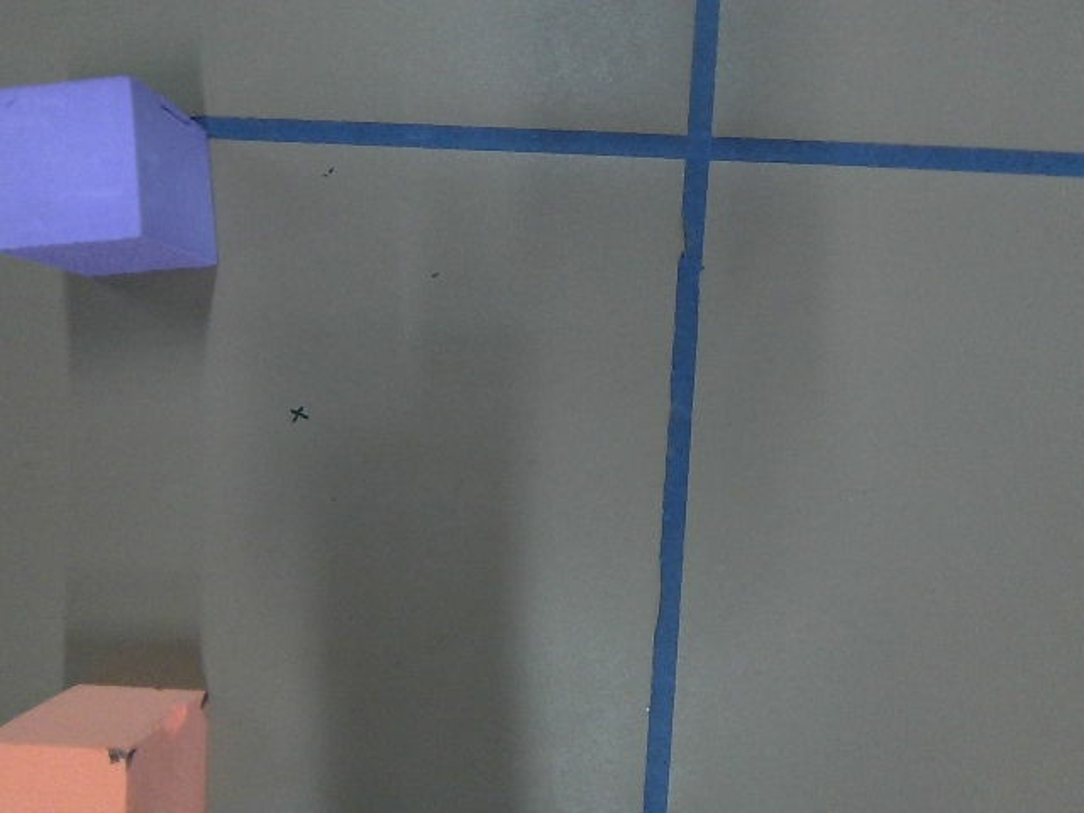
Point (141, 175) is 5.6cm above the table.
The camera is 33.7cm above the table.
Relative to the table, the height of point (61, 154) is 5.9cm.
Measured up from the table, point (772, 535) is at 0.0cm.
